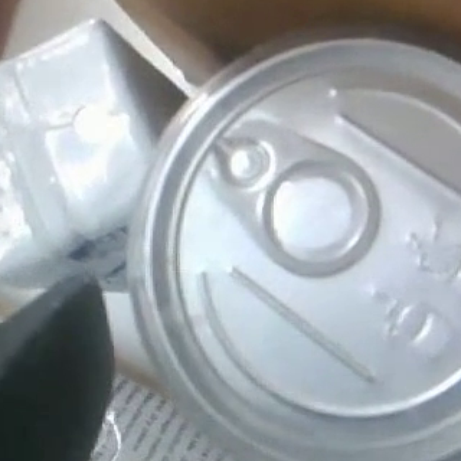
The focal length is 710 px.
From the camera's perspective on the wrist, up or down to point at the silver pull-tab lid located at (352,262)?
Up
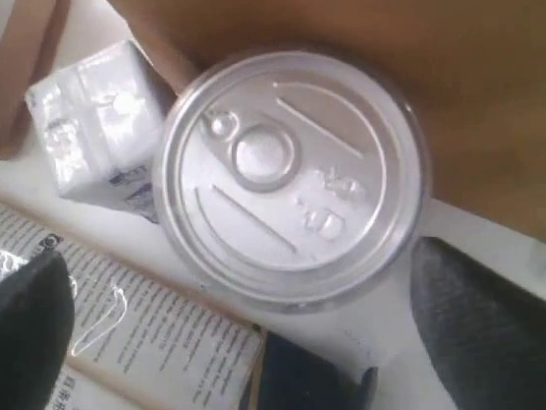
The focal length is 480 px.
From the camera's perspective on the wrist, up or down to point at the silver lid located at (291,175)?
Up
